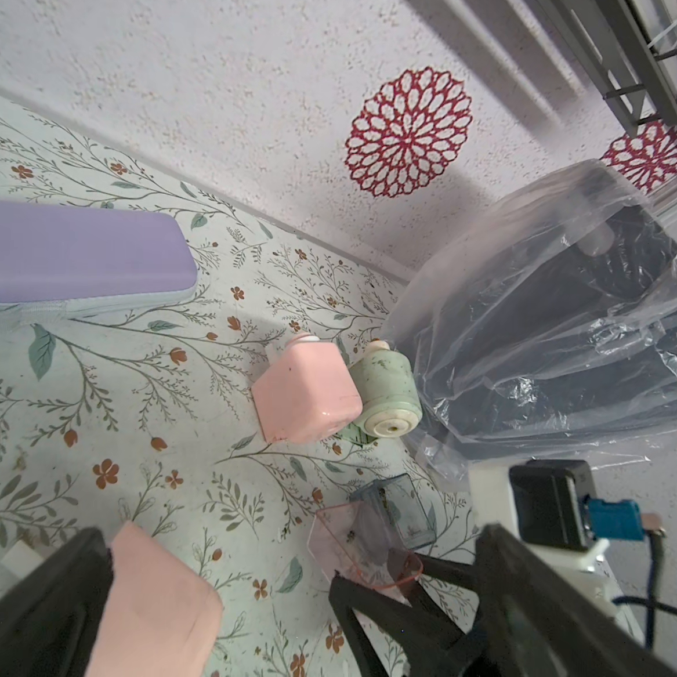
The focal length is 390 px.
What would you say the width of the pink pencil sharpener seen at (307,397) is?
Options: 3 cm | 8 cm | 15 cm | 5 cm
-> 8 cm
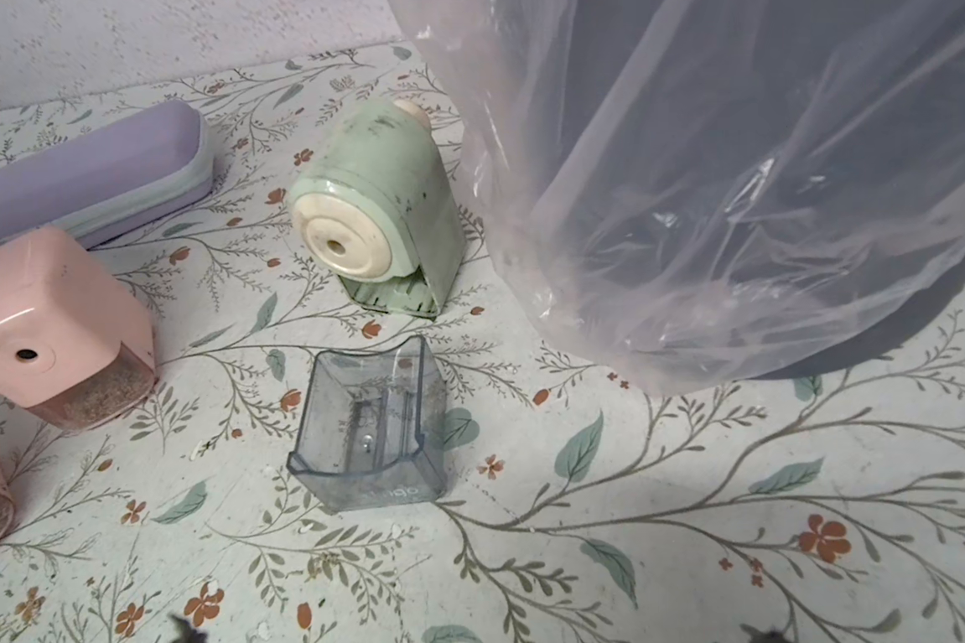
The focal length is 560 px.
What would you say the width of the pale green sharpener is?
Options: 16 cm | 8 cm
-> 8 cm
